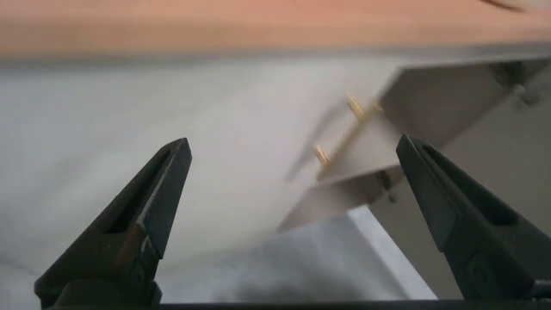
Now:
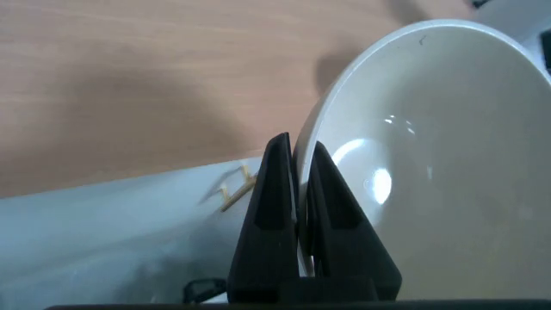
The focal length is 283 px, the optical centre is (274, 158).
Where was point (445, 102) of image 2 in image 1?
out of view
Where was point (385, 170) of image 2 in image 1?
out of view
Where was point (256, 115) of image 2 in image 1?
out of view
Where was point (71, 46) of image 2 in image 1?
out of view
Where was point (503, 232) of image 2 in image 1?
out of view
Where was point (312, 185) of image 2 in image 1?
on the gripper
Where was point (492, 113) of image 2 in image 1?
out of view
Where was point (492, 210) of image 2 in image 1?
out of view
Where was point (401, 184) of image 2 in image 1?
out of view
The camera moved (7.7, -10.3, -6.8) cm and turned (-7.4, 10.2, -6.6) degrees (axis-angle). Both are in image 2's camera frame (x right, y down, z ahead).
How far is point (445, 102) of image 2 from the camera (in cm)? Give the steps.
Match in image 1: out of view, so can't triangulate
Estimated depth: about 15.2 cm
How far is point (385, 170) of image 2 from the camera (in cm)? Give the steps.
Match in image 1: out of view, so can't triangulate
Estimated depth: about 16.9 cm
